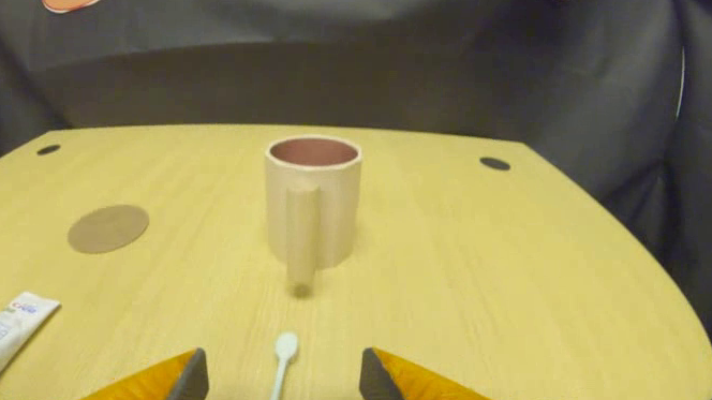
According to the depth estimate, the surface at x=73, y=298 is 19.3 cm from the camera.
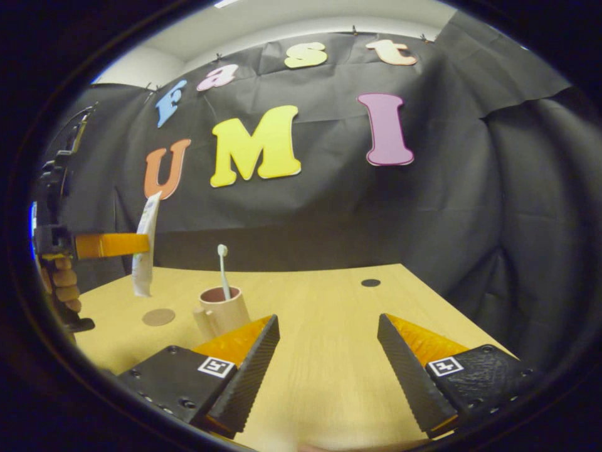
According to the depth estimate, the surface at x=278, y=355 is 25.6 cm from the camera.
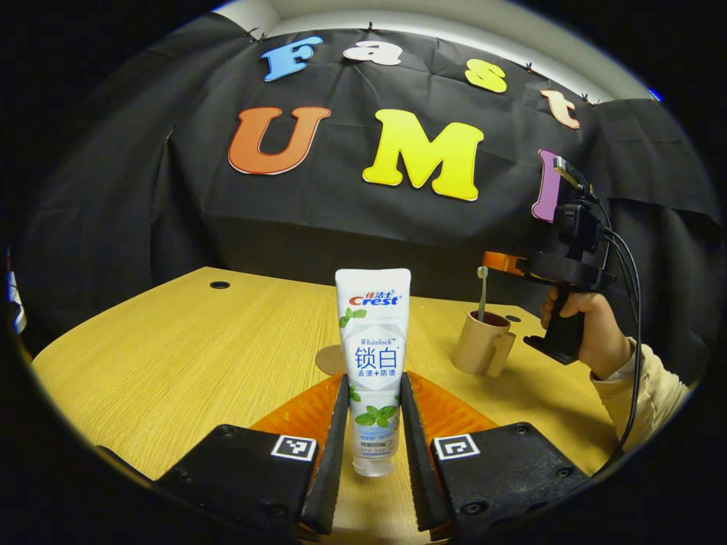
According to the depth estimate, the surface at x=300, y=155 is 58.6 cm from the camera.
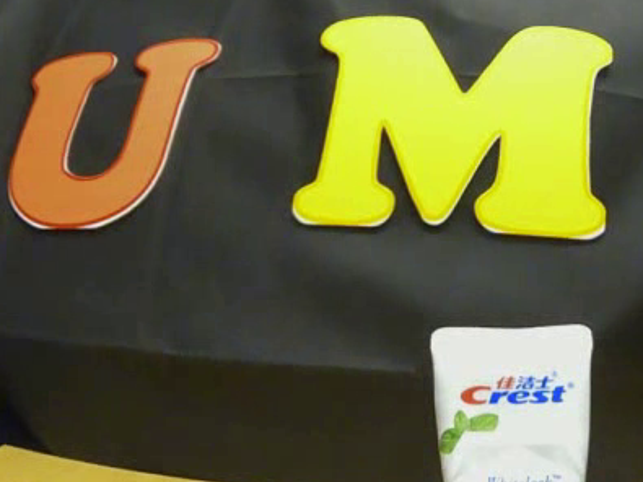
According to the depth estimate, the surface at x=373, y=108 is 57.4 cm from the camera.
